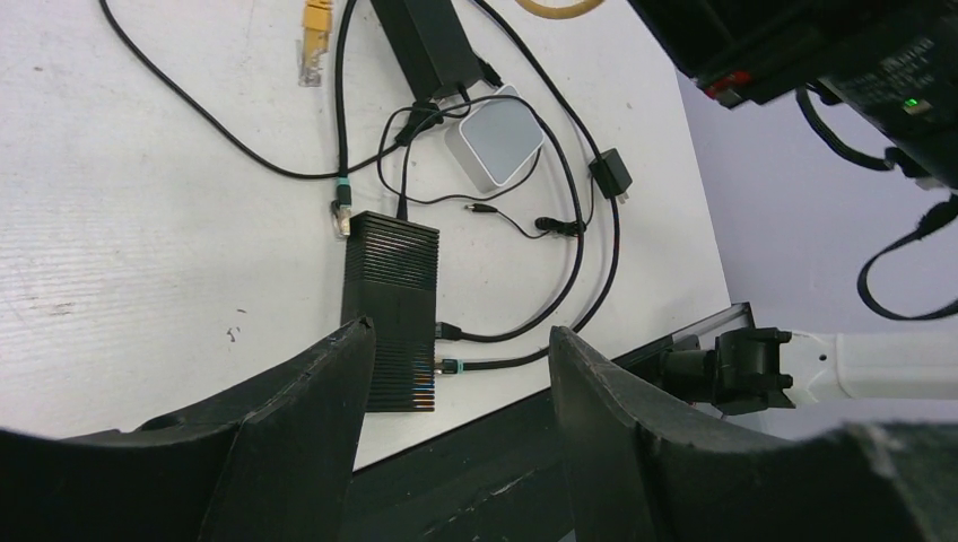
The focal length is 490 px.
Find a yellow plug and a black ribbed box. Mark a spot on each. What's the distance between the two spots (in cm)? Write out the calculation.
Yellow plug: at (314, 33), depth ≈ 37.2 cm
Black ribbed box: at (390, 245), depth ≈ 35.5 cm
Difference across the image ≈ 17.5 cm
Depth difference = 37.2 − 35.5 = 1.7 cm
Straight-line distance = √(difference across the image² + depth difference²) = √(17.5² + 1.7²) = 17.6 cm
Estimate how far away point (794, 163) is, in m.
0.735
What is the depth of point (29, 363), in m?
0.239
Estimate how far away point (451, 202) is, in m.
0.435
